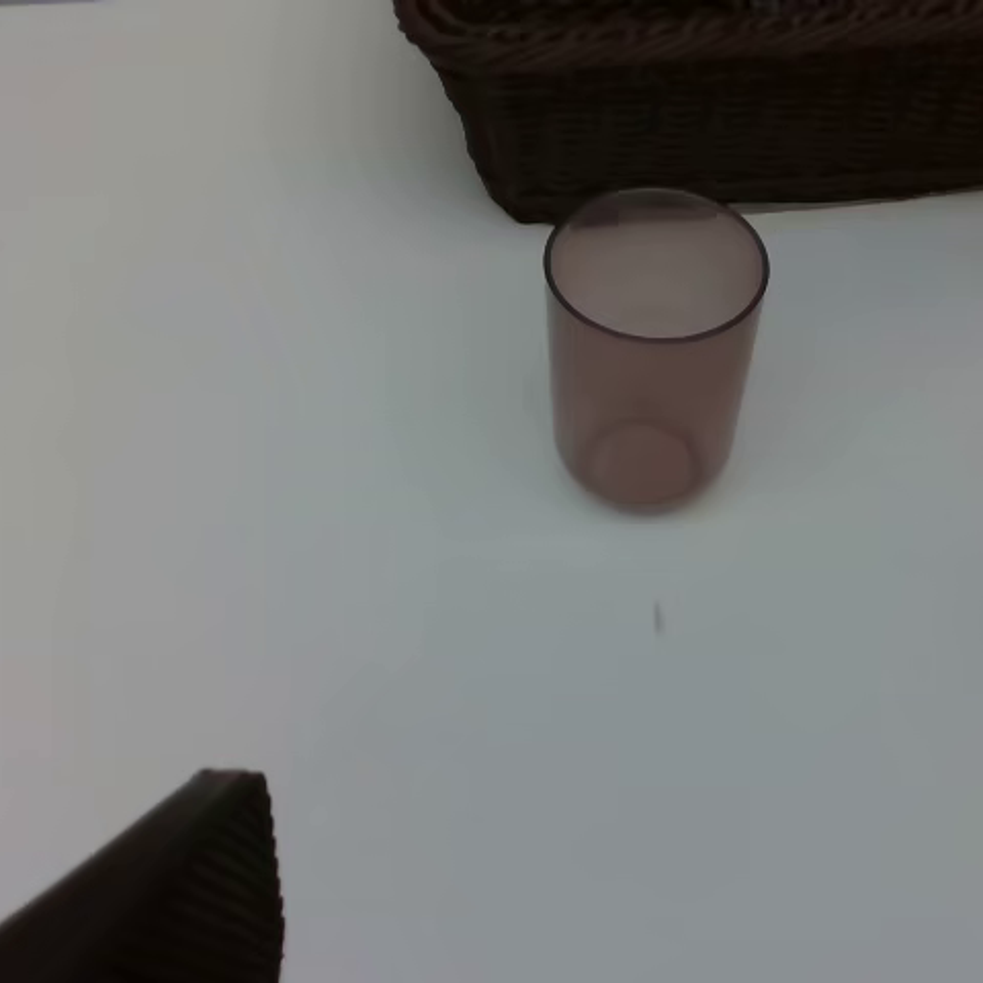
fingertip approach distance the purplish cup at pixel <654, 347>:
0.24 meters
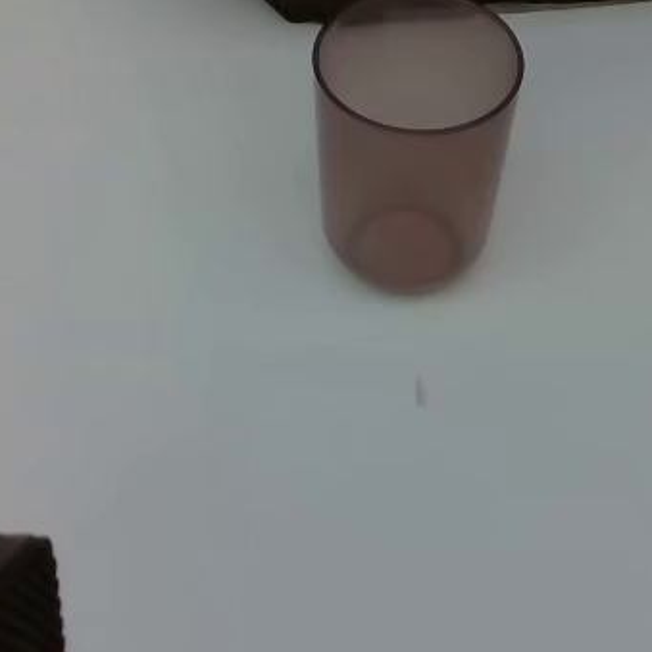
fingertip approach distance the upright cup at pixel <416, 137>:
0.24 meters
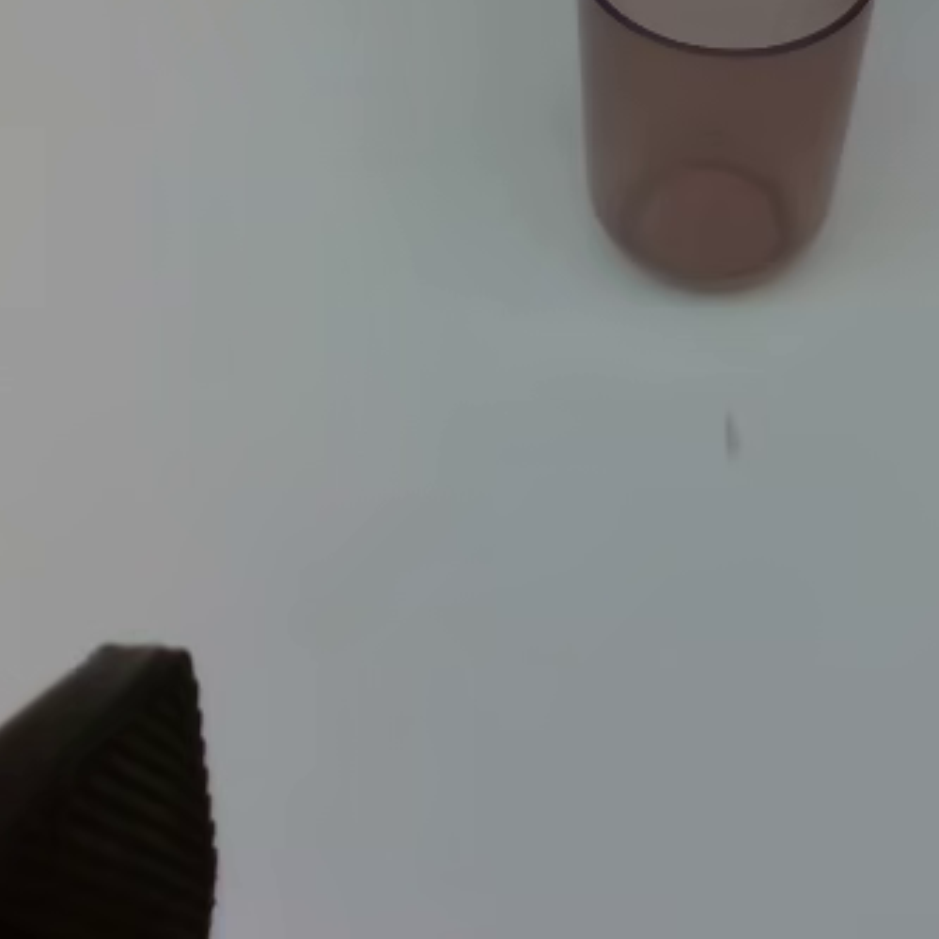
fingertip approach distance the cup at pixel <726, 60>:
0.24 meters
